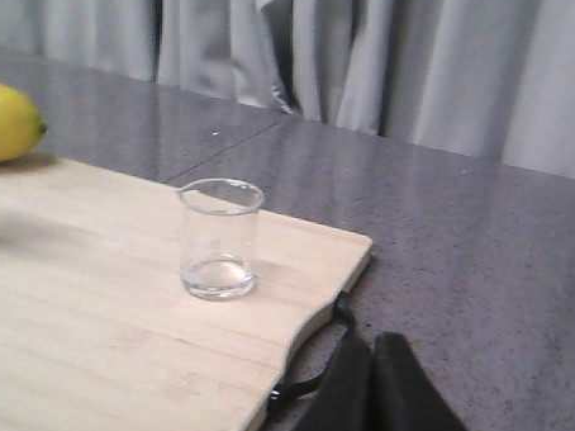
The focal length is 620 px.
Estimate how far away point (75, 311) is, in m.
0.345
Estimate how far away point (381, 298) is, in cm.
43.4
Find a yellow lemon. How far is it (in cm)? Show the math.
Pixel: (5, 124)
Edges: (6, 86), (6, 160)
Apparent span = 160 - 86 = 74 px
True span ~ 5.7 cm
Depth = focal length * true span / apparent span = 620 * 5.7 / 74 = 47.8 cm
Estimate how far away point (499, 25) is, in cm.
71.2
